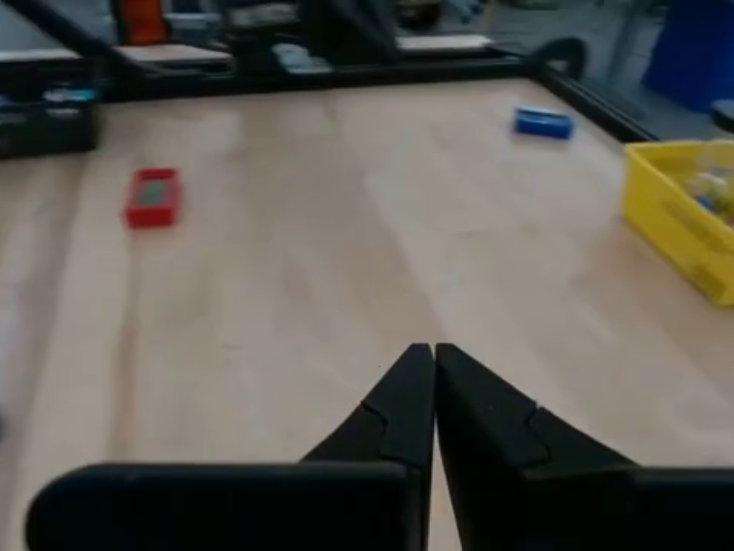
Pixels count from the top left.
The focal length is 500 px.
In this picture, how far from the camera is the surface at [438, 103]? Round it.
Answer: 0.59 meters
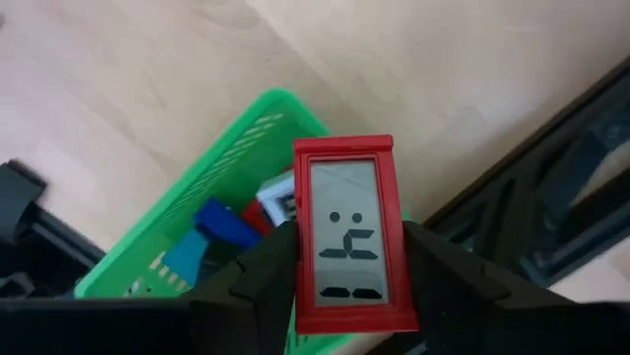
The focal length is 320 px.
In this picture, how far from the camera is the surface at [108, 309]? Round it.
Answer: 0.03 meters
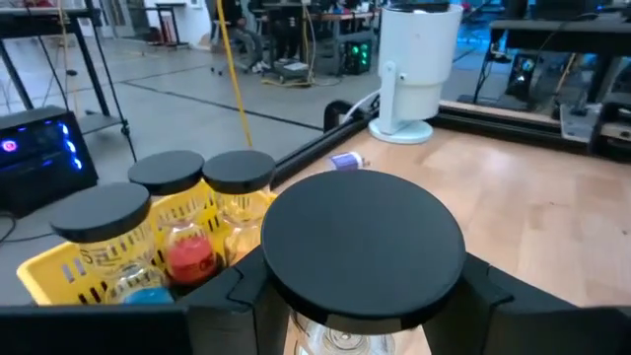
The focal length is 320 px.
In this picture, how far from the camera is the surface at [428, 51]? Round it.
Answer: 0.42 meters
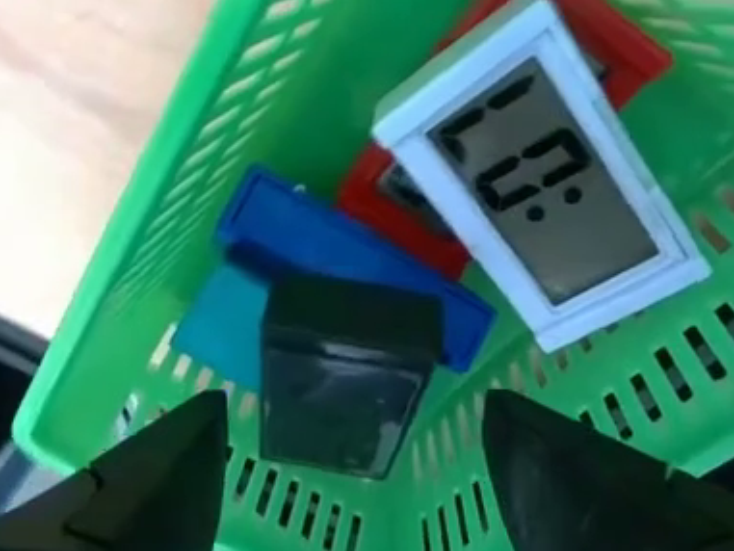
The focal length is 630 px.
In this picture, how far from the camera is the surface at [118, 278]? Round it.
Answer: 0.12 meters
